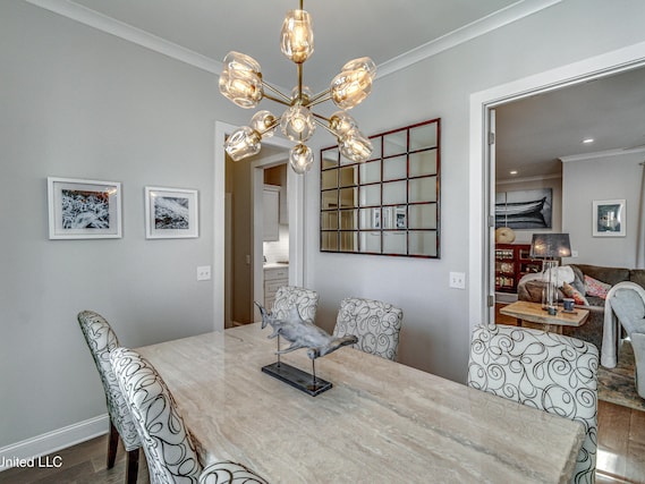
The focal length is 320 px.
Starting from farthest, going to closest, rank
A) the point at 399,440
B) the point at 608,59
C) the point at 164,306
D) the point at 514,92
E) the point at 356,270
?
the point at 356,270, the point at 164,306, the point at 514,92, the point at 608,59, the point at 399,440

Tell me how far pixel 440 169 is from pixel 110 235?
2.34m

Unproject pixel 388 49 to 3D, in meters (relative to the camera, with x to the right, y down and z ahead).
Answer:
(0.50, -1.46, 2.45)

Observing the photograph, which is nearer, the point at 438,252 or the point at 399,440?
the point at 399,440

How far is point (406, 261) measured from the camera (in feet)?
8.44

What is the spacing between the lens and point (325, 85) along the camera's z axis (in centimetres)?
305

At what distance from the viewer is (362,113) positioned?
9.56 ft

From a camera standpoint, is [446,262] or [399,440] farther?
[446,262]

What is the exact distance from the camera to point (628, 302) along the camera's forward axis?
2.80 metres

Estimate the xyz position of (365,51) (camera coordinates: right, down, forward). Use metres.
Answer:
(0.33, -1.45, 2.48)

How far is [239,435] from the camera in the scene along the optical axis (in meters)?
1.01

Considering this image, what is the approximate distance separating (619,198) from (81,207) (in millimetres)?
6753

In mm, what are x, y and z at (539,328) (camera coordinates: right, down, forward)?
(2949, 1173, 4395)

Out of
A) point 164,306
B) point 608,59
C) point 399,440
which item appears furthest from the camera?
point 164,306

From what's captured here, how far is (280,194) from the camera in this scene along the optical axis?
5057mm

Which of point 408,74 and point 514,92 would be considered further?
point 408,74

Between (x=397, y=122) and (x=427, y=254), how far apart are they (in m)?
1.10

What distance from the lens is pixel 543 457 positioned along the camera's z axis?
0.89 metres

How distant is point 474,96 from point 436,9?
0.58m

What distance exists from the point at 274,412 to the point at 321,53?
2447 millimetres

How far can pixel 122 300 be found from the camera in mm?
2278

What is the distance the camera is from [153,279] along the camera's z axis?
243 cm

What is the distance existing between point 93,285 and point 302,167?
1611mm
